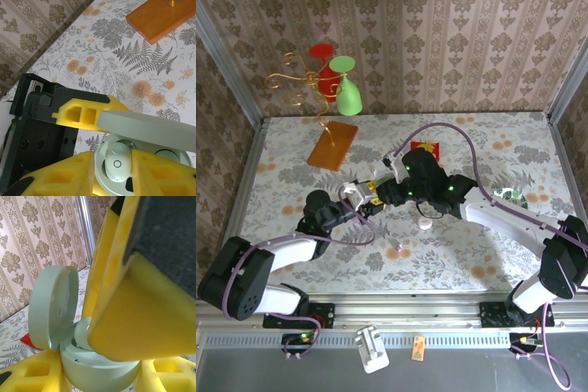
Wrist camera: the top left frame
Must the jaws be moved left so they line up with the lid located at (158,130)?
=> No
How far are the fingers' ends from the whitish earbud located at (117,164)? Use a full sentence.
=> Measured at the fingertips, my distance to the whitish earbud located at (117,164) is 0.8 cm.
